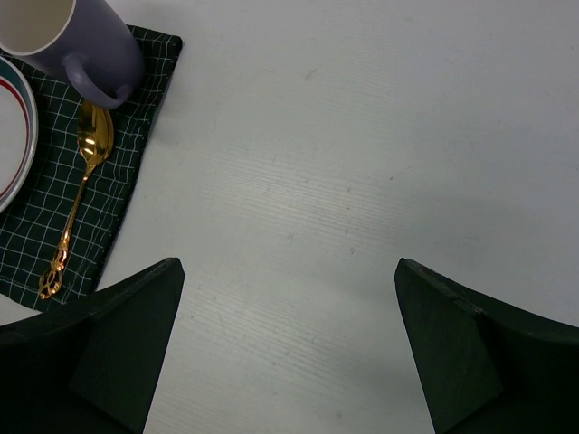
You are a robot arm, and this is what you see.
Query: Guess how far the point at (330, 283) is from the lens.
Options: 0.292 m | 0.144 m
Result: 0.292 m
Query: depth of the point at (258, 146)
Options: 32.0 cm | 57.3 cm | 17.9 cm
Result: 32.0 cm
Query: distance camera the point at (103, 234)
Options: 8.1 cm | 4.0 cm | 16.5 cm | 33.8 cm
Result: 33.8 cm
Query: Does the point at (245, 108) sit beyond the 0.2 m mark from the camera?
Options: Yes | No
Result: Yes
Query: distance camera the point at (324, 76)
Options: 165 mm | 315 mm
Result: 315 mm
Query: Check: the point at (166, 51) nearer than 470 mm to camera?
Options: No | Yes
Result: Yes
